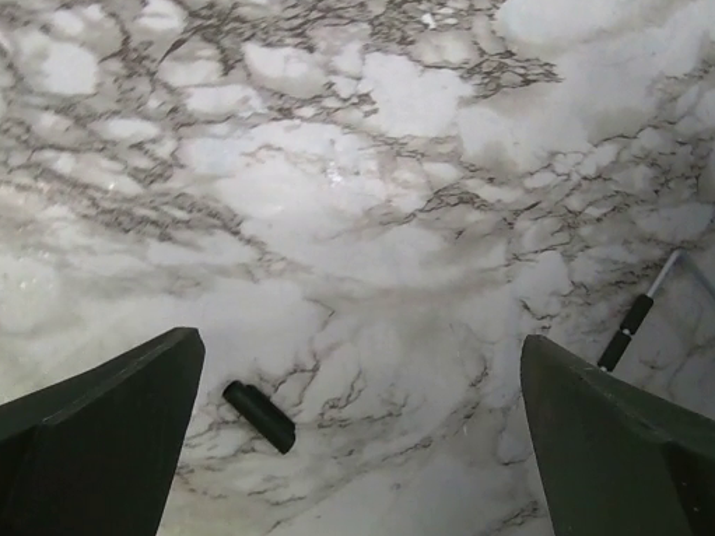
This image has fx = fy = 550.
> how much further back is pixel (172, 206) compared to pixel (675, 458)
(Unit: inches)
6.9 in
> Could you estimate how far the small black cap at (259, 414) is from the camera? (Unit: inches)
10.1 in
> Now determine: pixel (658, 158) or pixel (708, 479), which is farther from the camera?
pixel (658, 158)
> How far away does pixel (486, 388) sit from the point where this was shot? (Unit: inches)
12.4 in
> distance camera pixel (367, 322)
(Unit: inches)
11.2 in
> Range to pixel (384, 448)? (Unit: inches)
11.5 in
